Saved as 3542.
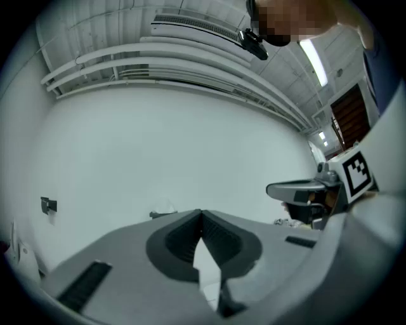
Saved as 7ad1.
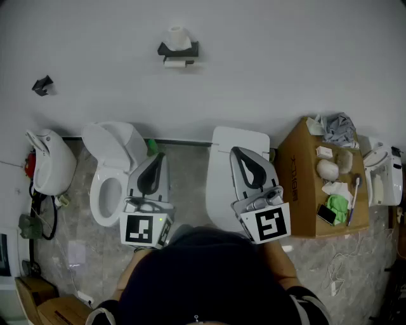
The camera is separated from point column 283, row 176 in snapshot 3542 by 115.4 cm.
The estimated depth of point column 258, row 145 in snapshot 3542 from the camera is 115.2 cm.
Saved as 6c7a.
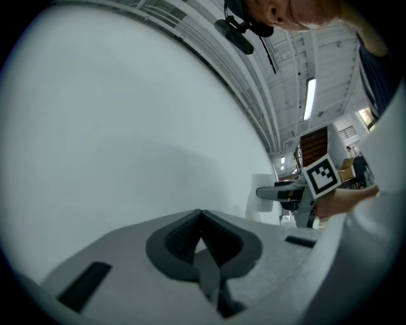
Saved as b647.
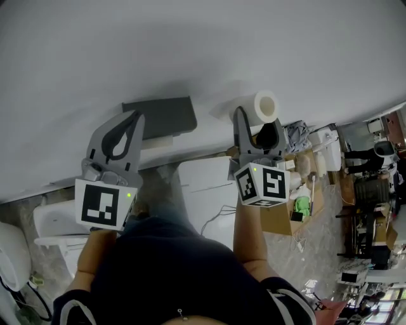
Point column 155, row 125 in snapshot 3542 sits 79.1 cm from the camera.
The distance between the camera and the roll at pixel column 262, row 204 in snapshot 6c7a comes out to 20.2 cm.
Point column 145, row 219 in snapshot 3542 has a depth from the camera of 53.2 cm.
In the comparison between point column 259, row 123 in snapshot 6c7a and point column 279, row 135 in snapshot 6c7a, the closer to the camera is point column 259, row 123 in snapshot 6c7a.
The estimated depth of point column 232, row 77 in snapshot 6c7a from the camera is 98.5 cm.
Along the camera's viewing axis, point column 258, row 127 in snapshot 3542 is 131.7 cm out.
